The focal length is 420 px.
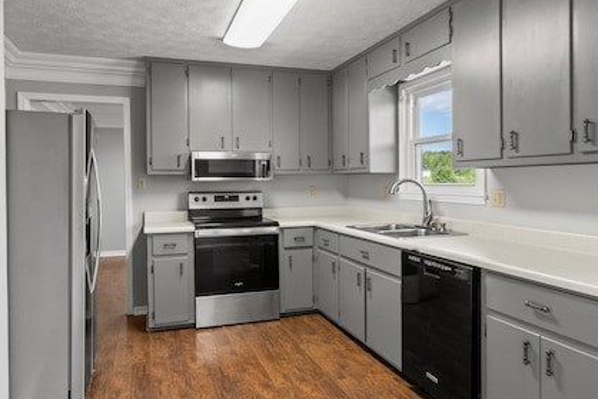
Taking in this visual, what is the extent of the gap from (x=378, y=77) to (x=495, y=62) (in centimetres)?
132

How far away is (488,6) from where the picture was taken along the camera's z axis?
7.65 ft

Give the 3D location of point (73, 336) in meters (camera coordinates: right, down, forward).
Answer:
(-1.21, 0.74, 2.26)

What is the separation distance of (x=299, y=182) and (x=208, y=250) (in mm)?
1406

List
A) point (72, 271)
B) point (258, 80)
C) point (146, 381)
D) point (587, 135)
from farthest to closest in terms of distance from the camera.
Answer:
point (258, 80) > point (146, 381) > point (72, 271) > point (587, 135)

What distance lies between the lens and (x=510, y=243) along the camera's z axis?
2575 mm

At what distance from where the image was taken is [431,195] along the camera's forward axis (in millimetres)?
3390

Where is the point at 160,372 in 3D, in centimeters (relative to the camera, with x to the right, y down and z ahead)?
(-92, 114, 282)

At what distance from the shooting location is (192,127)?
12.8 feet

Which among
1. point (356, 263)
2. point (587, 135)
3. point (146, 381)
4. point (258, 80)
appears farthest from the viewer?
point (258, 80)

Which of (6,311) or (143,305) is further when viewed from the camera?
(143,305)

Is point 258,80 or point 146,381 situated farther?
point 258,80

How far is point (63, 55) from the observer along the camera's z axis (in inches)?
142

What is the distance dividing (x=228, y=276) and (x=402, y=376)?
1639mm

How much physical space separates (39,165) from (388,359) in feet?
7.88

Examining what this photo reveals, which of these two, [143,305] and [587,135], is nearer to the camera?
[587,135]

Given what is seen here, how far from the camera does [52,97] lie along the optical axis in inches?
149

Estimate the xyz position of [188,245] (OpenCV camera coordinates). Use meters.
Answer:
(-0.95, 0.38, 3.59)

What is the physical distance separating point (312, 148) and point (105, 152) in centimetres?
455

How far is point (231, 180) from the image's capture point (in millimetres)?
4197

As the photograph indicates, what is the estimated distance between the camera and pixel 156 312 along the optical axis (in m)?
3.54

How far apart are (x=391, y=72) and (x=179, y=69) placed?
190cm

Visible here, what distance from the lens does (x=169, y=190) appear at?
13.6 ft
